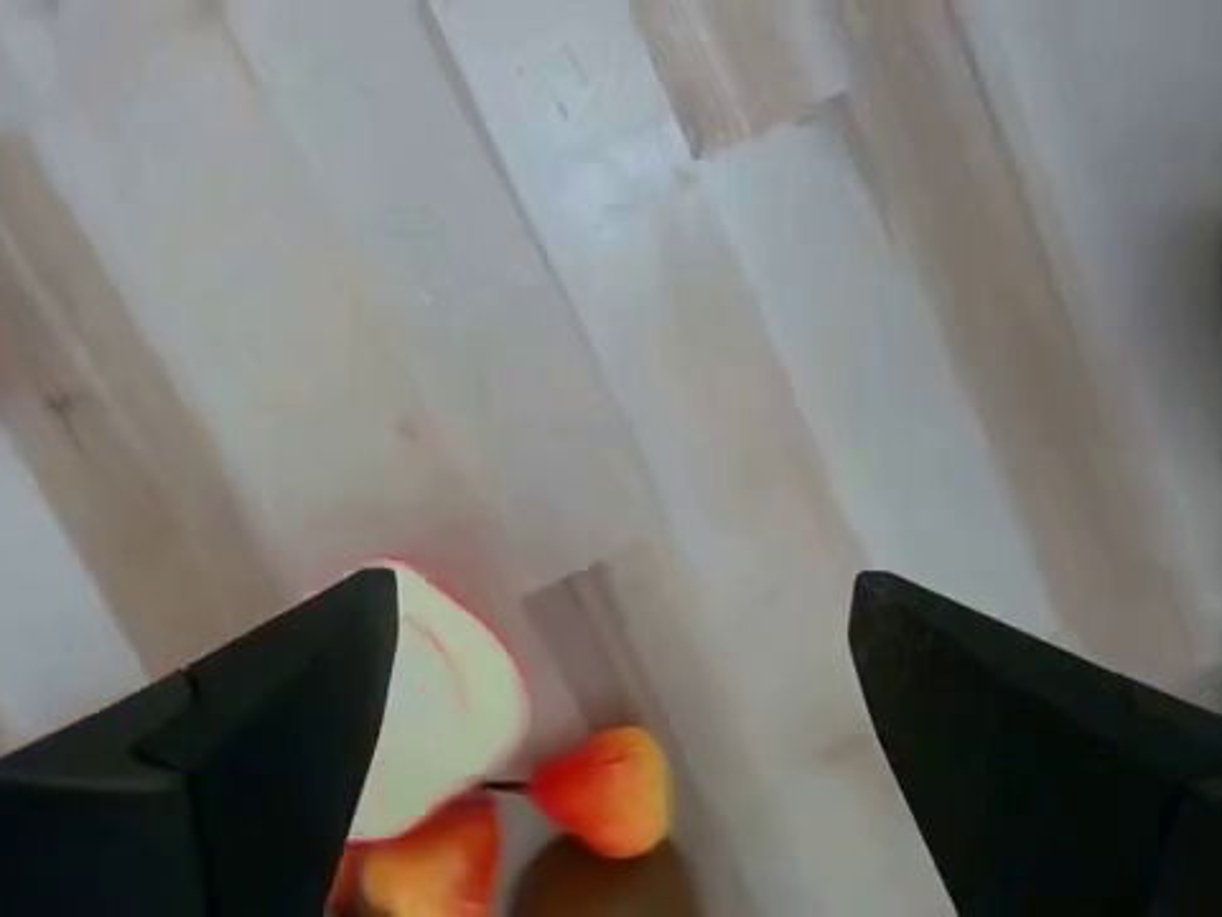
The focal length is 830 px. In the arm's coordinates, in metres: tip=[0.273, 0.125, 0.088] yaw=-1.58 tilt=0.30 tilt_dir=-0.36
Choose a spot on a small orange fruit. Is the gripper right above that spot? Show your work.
Small orange fruit: pixel (602, 790)
Spot straight below the gripper: (550, 501)
Gap right in the picture ≈ 0.011 m
Gap up in the picture ≈ -0.068 m
Picture right, in the arm's axes = (cos(yaw), sin(yaw)) = (cos(-1.58), sin(-1.58)) = (-0.009, -1.000)
Picture up, in the arm's axes = (-sin(yaw), cos(yaw)) = (1.000, -0.009)
Move = gap right × picture right + gap up × picture up = 0.011 × (-0.009, -1.000) + (-0.068) × (1.000, -0.009) = (-0.068, -0.010) m
Goal = tip + move = (0.273, 0.125) + (-0.068, -0.010) = (0.205, 0.115) m
Distance to move = √((-0.068)² + (-0.010)²) = 0.069 m
Lined up (within 0.02 m)? 0.069 ≥ 0.02, so no
